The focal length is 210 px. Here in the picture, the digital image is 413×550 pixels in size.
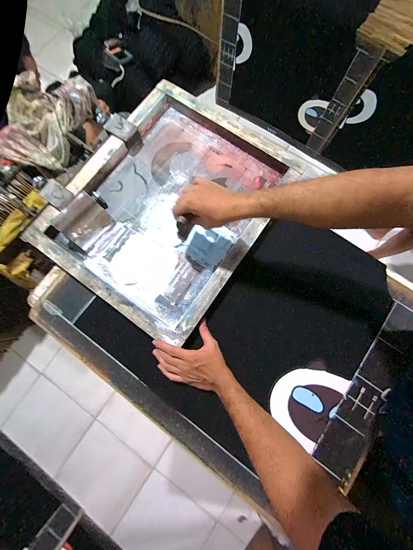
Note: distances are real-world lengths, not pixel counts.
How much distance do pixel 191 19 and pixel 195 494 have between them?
8.515ft

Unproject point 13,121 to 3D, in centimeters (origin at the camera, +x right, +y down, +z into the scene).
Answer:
(-49.4, -39.2, 54.6)

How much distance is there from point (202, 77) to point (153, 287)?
1.671m

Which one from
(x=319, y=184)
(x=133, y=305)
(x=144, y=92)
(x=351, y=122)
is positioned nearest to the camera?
(x=319, y=184)

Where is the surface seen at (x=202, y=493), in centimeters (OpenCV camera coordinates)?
(-2.3, 114.3, 111.7)

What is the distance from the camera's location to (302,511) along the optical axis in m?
0.255

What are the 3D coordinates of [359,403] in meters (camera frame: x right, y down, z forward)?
(0.334, 0.282, 0.469)

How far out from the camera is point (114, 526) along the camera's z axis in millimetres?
1092

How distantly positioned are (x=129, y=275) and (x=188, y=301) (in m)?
0.161

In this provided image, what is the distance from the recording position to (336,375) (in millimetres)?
483

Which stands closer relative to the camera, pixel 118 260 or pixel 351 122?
pixel 118 260

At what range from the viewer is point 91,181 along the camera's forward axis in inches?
21.47

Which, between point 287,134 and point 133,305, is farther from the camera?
point 287,134

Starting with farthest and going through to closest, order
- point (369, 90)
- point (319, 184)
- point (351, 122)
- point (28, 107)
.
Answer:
point (351, 122)
point (369, 90)
point (28, 107)
point (319, 184)

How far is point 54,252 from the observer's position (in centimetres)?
51.0

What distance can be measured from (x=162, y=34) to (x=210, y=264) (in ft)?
5.336

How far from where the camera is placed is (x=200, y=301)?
484 mm

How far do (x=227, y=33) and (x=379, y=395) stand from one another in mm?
1703

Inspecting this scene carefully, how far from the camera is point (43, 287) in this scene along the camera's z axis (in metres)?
0.530

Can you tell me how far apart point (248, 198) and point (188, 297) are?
27.0cm

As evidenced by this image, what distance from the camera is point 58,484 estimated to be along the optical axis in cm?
110.2

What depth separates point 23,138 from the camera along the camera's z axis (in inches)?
21.87

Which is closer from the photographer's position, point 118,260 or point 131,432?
point 118,260
